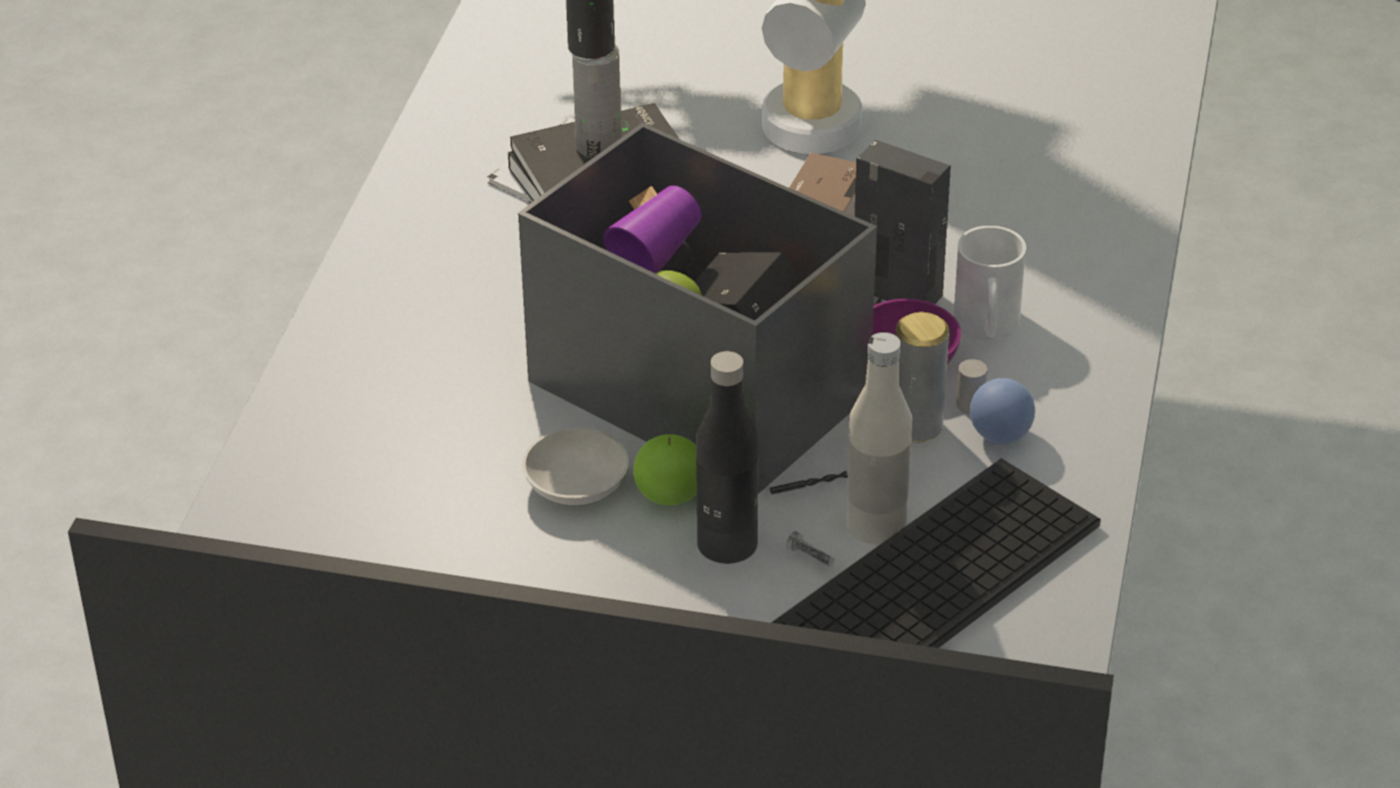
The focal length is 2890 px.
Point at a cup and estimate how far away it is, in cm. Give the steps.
Pixel: (654, 229)
Edge pixels: (625, 259), (682, 189)
Size in pixels = √((682 - 625)² + (259 - 189)²) = 90 px
Real size ≈ 9.2 cm
Distance from the camera = focal length · real size / size in pixels = 2890 · 9.2 / 90 = 295.4 cm
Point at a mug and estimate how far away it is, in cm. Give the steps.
Pixel: (989, 282)
Edge pixels: (985, 340), (992, 226)
Size in pixels = √((992 - 985)² + (340 - 226)²) = 114 px
Real size ≈ 12.8 cm
Distance from the camera = focal length · real size / size in pixels = 2890 · 12.8 / 114 = 324.5 cm
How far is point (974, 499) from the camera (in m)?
2.871
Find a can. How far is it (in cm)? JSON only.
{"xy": [597, 103], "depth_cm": 320.9}
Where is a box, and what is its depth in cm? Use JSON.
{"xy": [905, 219], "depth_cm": 305.9}
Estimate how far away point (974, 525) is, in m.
2.841
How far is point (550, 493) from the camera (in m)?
2.862
